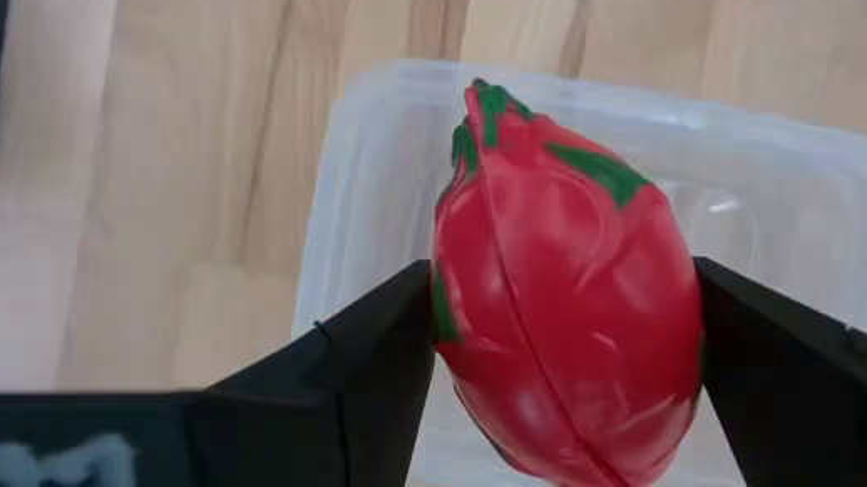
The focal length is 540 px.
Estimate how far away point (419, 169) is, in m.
0.21
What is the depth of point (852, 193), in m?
0.16
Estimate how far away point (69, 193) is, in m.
0.22
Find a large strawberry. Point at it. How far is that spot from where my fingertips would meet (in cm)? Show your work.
Where the fingertips would meet: pixel (561, 281), depth: about 10.9 cm
Large strawberry: pixel (566, 285), depth: about 7.8 cm
Ahead = object depth - fingertip depth = 7.8 - 10.9 = -3.1 cm
Right of the fingertips: about -0.2 cm
Down from the fingertips: about -0.5 cm
Straight-line distance = sqrt(ahead^2 + right^2 + down^2) = sqrt((-3.1)^2 + (-0.2)^2 + (-0.5)^2) = 3.1 cm
